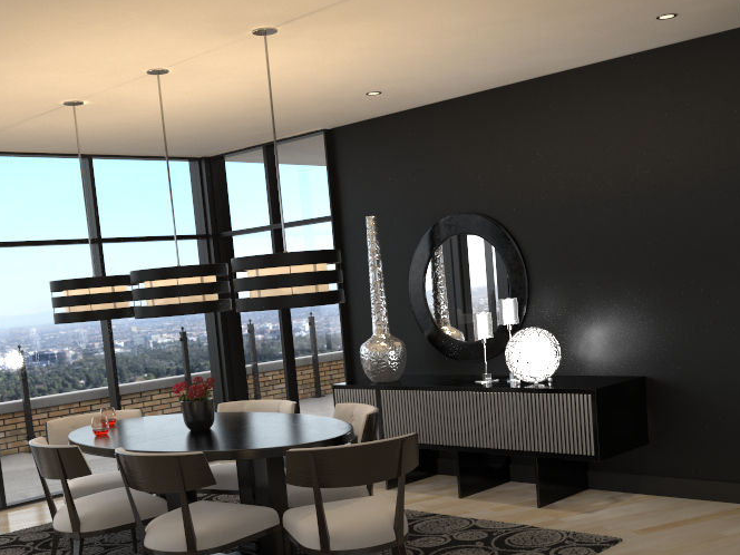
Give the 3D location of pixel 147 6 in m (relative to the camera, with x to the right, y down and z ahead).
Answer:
(-0.94, -1.13, 4.30)

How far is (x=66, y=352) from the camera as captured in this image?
7.95 metres

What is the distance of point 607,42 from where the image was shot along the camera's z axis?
19.2 feet

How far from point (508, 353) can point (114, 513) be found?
2.62 meters

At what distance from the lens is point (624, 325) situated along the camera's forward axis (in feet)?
20.7

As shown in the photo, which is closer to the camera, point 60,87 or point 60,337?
point 60,87

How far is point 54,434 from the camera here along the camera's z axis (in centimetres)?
617

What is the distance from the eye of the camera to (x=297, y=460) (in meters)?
4.30

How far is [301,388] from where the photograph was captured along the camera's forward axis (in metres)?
8.43

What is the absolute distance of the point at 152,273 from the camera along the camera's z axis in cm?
524

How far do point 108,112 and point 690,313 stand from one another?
3877 millimetres

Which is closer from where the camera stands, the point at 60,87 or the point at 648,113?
the point at 60,87

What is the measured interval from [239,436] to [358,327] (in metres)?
2.96

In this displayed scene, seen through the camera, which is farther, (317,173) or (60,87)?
(317,173)

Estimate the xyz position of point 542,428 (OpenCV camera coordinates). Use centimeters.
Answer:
(107, 93, 604)

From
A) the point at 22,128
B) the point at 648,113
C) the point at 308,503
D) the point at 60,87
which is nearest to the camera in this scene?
the point at 308,503

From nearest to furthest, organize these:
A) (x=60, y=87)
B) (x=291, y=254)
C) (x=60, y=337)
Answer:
(x=291, y=254), (x=60, y=87), (x=60, y=337)

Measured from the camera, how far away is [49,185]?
7.98 meters

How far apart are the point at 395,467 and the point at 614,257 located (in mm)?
2608

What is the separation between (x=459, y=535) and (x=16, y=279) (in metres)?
4.20

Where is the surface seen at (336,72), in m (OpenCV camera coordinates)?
(-0.20, -1.19, 5.97)

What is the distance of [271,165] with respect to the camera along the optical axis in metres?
8.51

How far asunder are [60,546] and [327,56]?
11.1 feet
